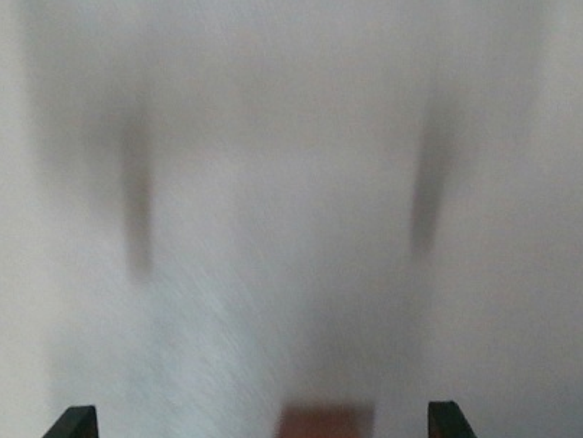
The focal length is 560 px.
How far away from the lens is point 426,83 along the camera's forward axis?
0.578 feet

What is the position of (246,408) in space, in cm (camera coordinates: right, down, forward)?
(-1.7, 7.3, 21.7)

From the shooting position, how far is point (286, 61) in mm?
171

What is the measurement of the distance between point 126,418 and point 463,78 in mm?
174

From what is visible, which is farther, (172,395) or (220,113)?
(172,395)

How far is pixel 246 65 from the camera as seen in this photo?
17.0 cm

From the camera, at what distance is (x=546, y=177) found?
19.1cm

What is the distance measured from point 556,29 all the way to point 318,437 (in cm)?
17.3

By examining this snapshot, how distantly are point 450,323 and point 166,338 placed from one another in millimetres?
105

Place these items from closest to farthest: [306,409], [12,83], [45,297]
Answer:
[12,83]
[45,297]
[306,409]

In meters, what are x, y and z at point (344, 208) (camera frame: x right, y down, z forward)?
(0.018, -0.003, 0.190)

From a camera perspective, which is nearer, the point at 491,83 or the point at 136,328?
the point at 491,83

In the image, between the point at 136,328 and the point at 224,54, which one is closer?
the point at 224,54

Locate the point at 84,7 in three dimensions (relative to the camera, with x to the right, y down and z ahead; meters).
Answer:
(-0.060, -0.061, 0.161)

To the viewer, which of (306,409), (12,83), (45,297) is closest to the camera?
(12,83)

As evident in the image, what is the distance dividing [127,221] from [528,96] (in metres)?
0.138

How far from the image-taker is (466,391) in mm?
222

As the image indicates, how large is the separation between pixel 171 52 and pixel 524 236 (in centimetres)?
13.6

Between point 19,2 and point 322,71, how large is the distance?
0.090 metres

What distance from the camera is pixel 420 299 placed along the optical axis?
20.5 centimetres

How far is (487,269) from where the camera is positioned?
0.665 ft

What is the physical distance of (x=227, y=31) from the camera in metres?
0.166

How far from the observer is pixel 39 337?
20.0 cm
